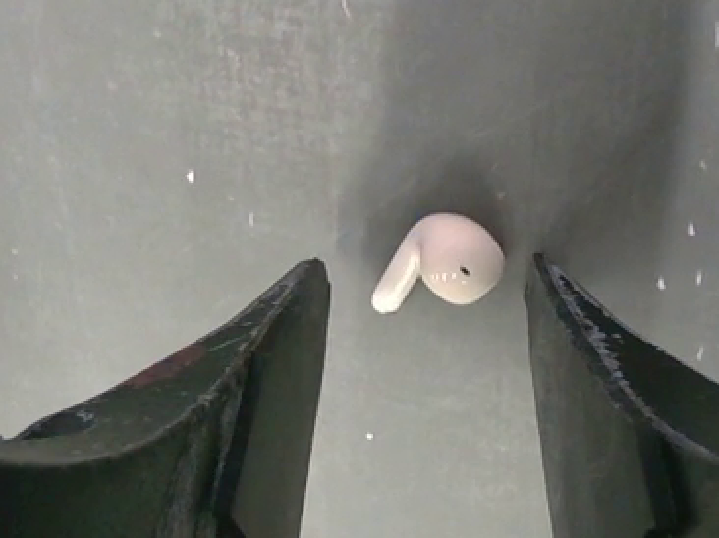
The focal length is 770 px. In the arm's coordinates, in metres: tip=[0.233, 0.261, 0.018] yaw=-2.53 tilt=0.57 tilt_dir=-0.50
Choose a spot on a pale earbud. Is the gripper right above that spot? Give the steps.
Pale earbud: at (450, 252)
Spot straight below the gripper: (432, 268)
Gap right in the image: about 0.004 m
Gap up in the image: about 0.004 m
Image right, in the arm's axes = (cos(yaw), sin(yaw)) = (cos(-2.53), sin(-2.53)) = (-0.819, -0.574)
Image up, in the arm's axes = (-sin(yaw), cos(yaw)) = (0.574, -0.819)
Move = gap right * image right + gap up * image up = 0.004 * (-0.819, -0.574) + 0.004 * (0.574, -0.819) = (-0.001, -0.006) m
Target = tip + move = (0.233, 0.261) + (-0.001, -0.006) = (0.232, 0.255) m
Length of the move = sqrt((-0.001)^2 + (-0.006)^2) = 0.006 m
Lined up (within 0.02 m)? 0.006 < 0.02, so yes
